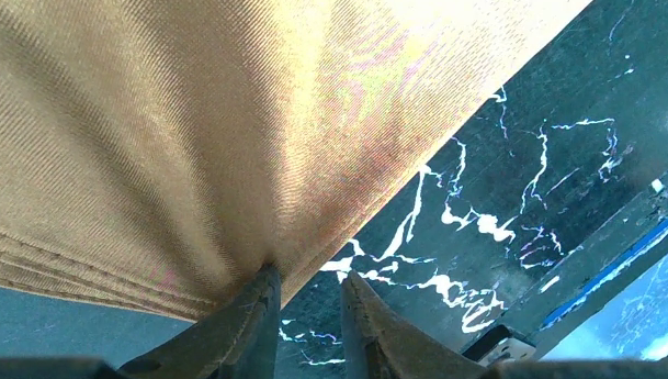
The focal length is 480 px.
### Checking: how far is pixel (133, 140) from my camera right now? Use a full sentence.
From the lens, pixel (133, 140) is about 9.6 cm away.

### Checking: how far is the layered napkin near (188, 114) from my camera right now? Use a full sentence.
From the lens, the layered napkin near (188, 114) is about 9.8 cm away.

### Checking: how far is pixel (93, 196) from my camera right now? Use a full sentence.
From the lens, pixel (93, 196) is about 9.9 cm away.

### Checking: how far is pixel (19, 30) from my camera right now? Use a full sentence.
From the lens, pixel (19, 30) is about 7.5 cm away.

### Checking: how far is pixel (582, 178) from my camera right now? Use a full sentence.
From the lens, pixel (582, 178) is about 20.9 cm away.

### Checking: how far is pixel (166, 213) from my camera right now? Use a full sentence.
From the lens, pixel (166, 213) is about 11.0 cm away.

